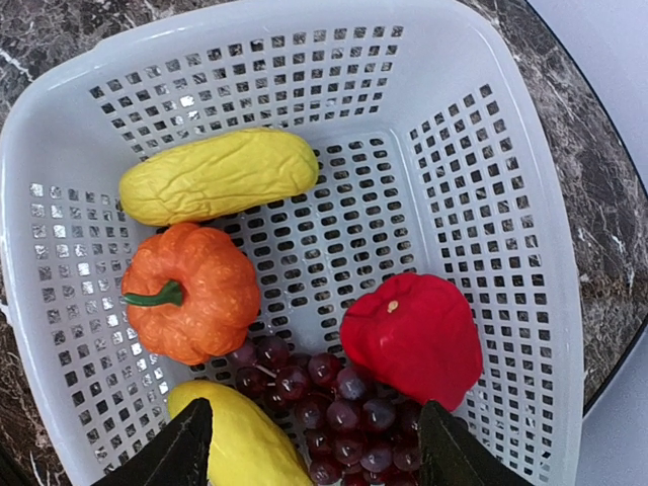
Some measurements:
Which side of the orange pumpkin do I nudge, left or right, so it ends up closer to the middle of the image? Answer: left
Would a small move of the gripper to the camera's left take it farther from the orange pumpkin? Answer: no
